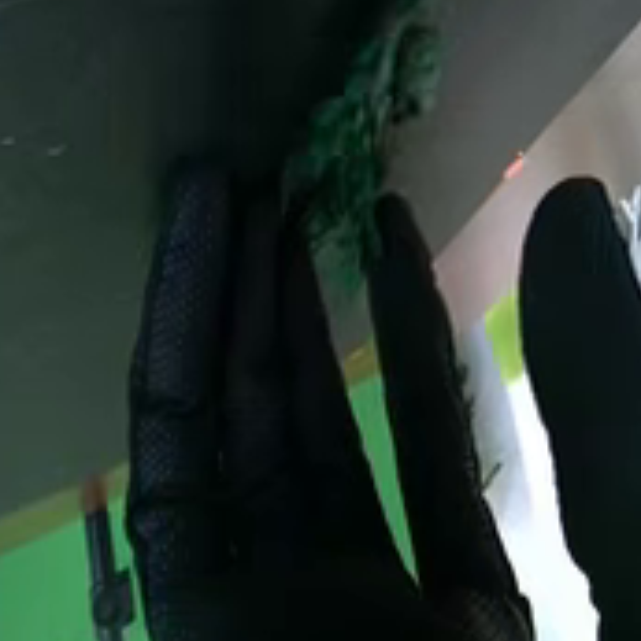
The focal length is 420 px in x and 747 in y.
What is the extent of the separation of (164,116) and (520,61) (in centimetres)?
12.0

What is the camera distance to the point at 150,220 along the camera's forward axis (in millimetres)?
125

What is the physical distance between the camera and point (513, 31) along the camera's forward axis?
13.2 centimetres

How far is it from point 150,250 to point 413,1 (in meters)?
0.089

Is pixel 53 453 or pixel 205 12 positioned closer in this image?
pixel 205 12

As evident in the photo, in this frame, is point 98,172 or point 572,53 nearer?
point 98,172

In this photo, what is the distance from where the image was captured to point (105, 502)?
1.302 ft

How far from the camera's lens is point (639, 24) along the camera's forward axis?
0.160 metres

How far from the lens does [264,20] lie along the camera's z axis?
0.300ft

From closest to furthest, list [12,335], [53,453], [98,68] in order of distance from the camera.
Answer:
[98,68]
[12,335]
[53,453]

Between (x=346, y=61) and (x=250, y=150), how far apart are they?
0.091ft

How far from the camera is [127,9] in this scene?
79 mm

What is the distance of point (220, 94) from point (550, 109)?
6.10 inches

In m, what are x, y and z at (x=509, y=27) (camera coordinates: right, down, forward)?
(0.060, -0.052, 0.129)

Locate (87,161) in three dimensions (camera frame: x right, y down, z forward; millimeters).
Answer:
(-54, -21, 100)

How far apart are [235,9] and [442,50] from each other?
6.1 centimetres

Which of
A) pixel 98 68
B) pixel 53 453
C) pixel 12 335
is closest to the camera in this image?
pixel 98 68

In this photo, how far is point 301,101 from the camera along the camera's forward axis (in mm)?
112

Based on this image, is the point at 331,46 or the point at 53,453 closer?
the point at 331,46

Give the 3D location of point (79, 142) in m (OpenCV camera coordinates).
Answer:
(-0.053, -0.022, 0.096)

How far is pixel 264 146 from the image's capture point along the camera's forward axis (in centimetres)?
11.1

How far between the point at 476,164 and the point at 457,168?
1.2 centimetres

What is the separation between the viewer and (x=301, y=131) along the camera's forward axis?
0.362 feet
